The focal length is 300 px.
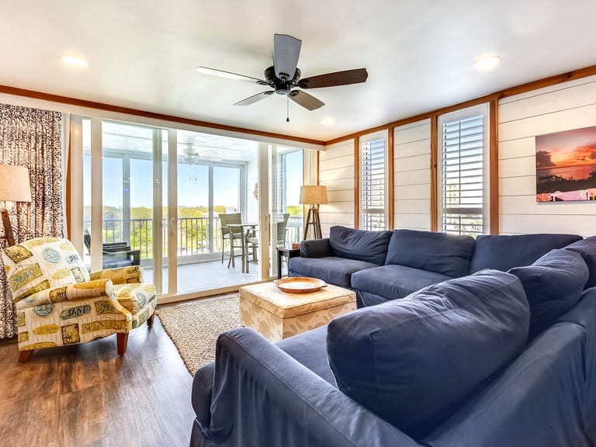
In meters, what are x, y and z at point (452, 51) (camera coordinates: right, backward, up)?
(1.22, -2.38, 1.35)

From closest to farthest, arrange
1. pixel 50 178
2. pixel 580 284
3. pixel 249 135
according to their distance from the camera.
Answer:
pixel 580 284 < pixel 50 178 < pixel 249 135

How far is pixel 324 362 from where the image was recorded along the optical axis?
1.35m

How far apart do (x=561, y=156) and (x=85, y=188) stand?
4883 millimetres

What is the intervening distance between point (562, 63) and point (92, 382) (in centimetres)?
446

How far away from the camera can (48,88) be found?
2996mm

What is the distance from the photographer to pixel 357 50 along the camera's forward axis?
2.34 meters

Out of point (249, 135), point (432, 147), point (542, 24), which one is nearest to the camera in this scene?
point (542, 24)

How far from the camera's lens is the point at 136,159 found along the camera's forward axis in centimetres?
379

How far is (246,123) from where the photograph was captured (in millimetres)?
4176

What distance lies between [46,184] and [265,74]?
2.49 metres

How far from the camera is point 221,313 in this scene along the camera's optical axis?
137 inches

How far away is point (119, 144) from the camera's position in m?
3.68

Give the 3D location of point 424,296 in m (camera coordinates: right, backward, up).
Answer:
(0.37, -0.90, -0.22)

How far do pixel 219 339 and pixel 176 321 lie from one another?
2369mm

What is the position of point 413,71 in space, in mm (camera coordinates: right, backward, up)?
(1035, -2717, 1363)

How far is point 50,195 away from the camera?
3.08 metres

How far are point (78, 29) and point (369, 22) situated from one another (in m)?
1.95

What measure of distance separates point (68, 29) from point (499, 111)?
12.6 ft

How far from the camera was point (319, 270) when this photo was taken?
12.2 ft

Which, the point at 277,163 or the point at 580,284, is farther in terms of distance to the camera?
the point at 277,163

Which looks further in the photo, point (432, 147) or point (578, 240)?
point (432, 147)

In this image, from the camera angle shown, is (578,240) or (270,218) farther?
(270,218)
